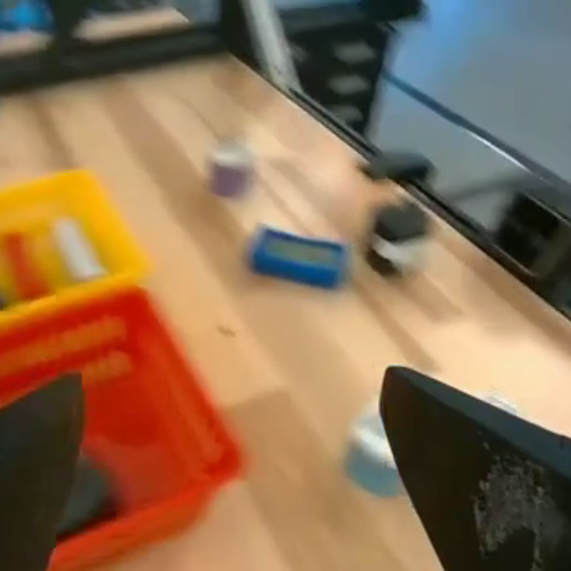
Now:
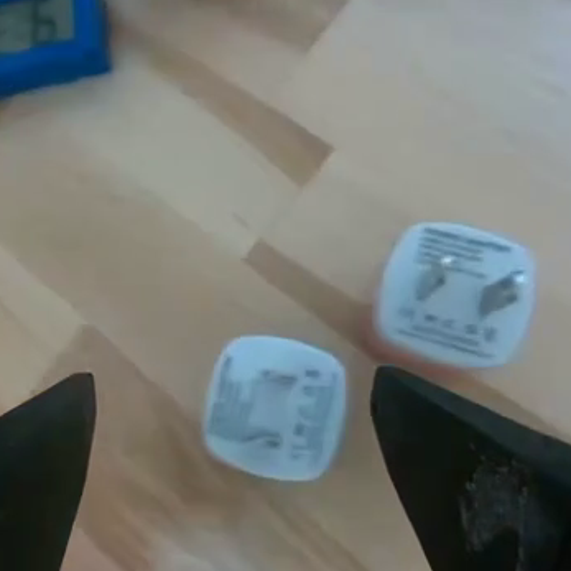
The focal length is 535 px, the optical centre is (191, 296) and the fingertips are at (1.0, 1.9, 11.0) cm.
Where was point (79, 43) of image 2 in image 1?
[331, 271]
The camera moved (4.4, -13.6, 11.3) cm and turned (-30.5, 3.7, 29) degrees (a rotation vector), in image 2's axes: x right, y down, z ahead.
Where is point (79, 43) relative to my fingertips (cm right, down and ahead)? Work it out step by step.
In image 1: (331, 271)
Lens distortion: small
With the camera's turn undone = (331, 271) rotated by (30.5, -3.7, -29) degrees = (205, -114)
Disparity in y = -114 - 43 = -157 px
Pixels from centre = -114 - 296 = -410 px
Depth = (focal length · move down - pixels from centre · move ahead) / disparity = (535 · (-13.6) - (-410) · 11.3) / (-157) = (-7276 - (-4633)) / (-157) = -2643 / (-157) = 16.8 cm
Right of the camera = (x - centre x) · depth / focal length = (79 - 191) · 16.8 / 535 = -3.5 cm
Down from the camera = (y - centre y) · depth / focal length = (43 - 296) · 16.8 / 535 = -7.9 cm
From the fingertips = (right, down, depth) - fingertips = (-3.5, -7.9, 16.8) - (1.0, 1.9, 11.0) = (-4.5, -9.8, 5.8) cm
Between the fingers? no
